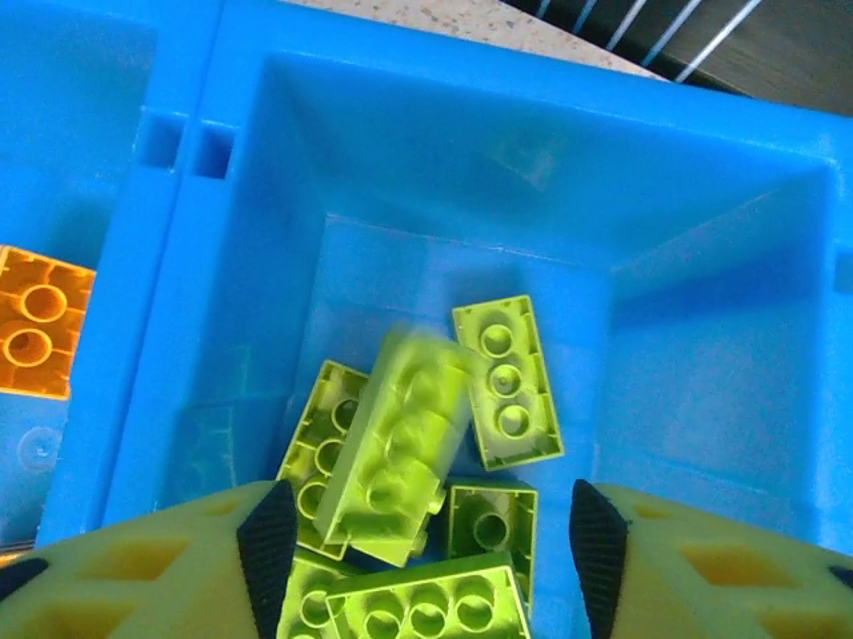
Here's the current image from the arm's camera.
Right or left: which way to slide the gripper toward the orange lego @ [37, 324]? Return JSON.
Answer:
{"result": "left"}
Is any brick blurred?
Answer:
Yes, one is.
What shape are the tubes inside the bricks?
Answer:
They are round, like hollow cylinders.
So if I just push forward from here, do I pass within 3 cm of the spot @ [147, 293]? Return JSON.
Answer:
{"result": false}
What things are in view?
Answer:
Green bricks, an orange brick, blue bins, gripper fingers
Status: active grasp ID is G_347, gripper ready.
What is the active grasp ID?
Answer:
G_347
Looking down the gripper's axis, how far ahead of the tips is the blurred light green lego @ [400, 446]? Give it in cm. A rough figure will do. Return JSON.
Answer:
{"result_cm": 6}
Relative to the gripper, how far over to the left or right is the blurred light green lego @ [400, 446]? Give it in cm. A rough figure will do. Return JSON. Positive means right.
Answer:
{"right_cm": -1}
